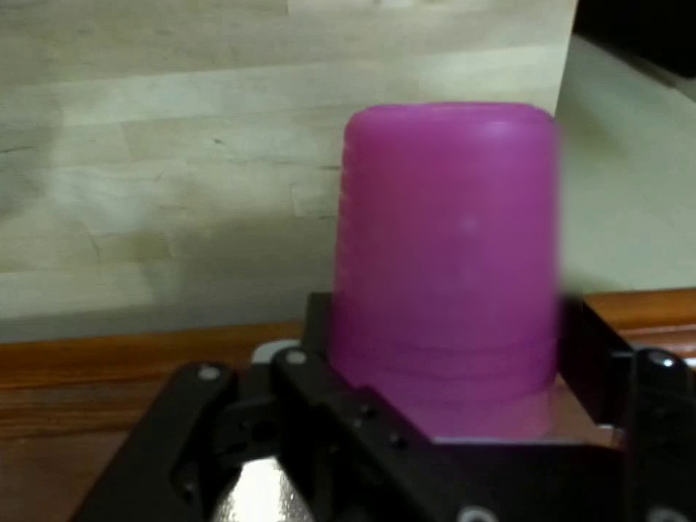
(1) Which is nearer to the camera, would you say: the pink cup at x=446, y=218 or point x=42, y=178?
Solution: The pink cup at x=446, y=218.
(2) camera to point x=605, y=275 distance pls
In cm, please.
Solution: Around 53.1cm.
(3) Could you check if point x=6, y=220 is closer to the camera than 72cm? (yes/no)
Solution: Yes.
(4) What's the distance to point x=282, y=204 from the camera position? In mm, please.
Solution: Around 324mm.
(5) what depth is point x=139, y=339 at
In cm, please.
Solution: Around 21.4cm.
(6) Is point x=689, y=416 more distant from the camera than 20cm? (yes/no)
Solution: No.
